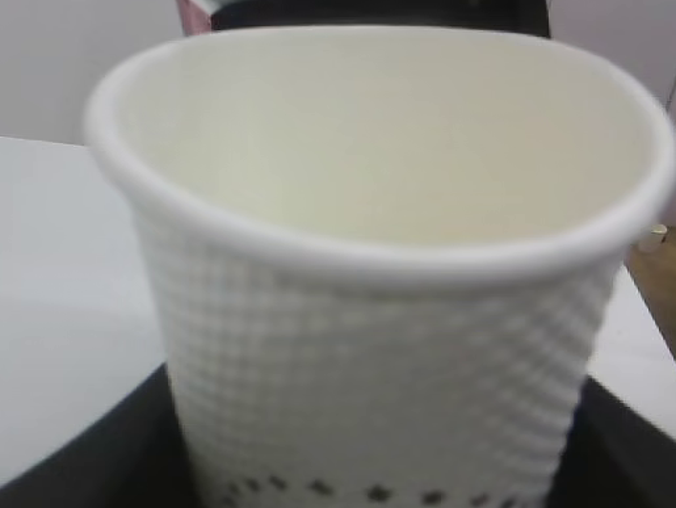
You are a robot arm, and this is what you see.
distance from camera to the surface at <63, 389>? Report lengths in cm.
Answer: 34.7
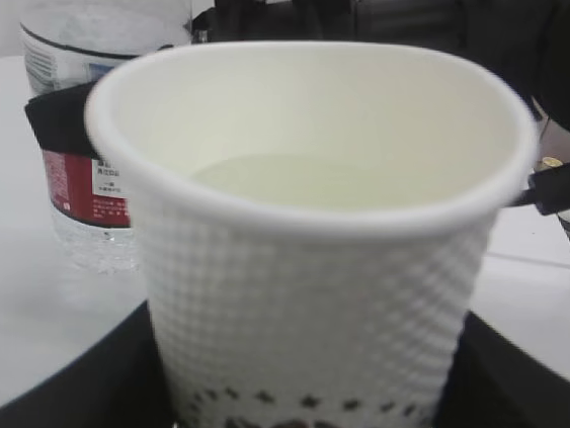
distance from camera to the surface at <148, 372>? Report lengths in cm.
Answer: 9.1
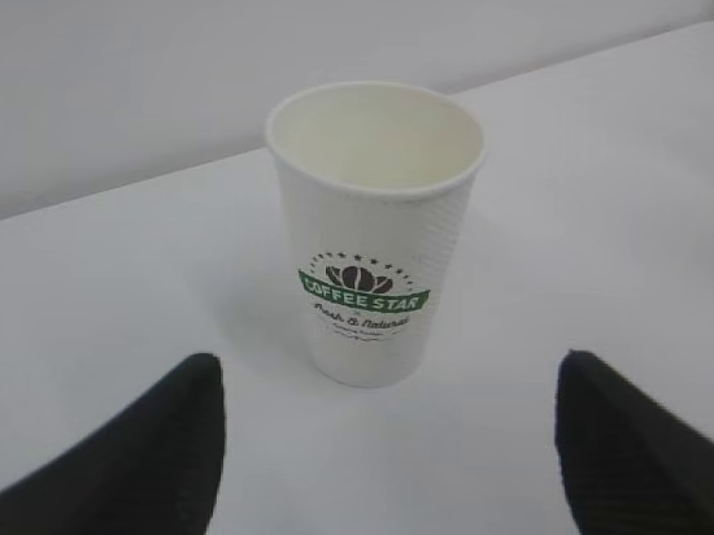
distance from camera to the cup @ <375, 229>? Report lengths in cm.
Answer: 22.0
